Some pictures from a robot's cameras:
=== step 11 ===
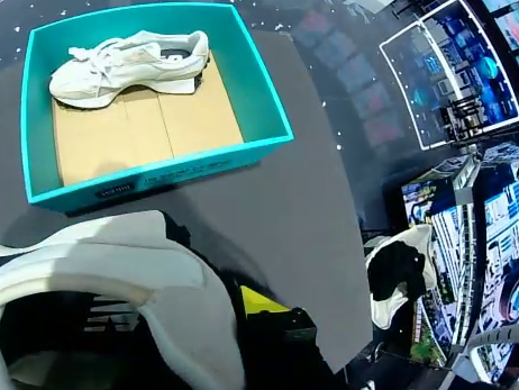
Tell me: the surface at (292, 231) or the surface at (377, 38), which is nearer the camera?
the surface at (292, 231)
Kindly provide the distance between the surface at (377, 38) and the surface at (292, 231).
4149 millimetres
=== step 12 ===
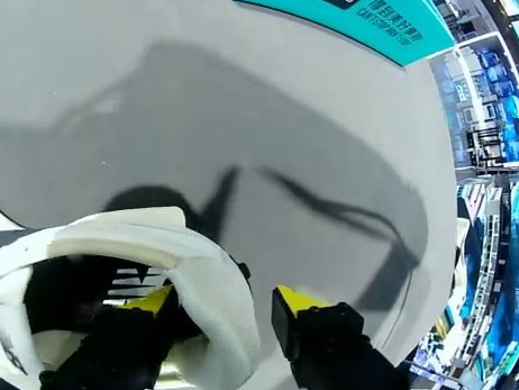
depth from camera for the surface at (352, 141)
260 millimetres
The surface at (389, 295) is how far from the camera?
300 millimetres
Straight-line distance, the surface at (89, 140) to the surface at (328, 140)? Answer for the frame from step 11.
545 millimetres
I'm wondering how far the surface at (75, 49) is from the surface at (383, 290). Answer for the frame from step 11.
1546 millimetres
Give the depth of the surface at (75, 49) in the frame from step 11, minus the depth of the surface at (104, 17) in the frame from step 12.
109 millimetres
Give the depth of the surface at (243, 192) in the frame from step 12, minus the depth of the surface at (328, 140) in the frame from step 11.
-405 millimetres
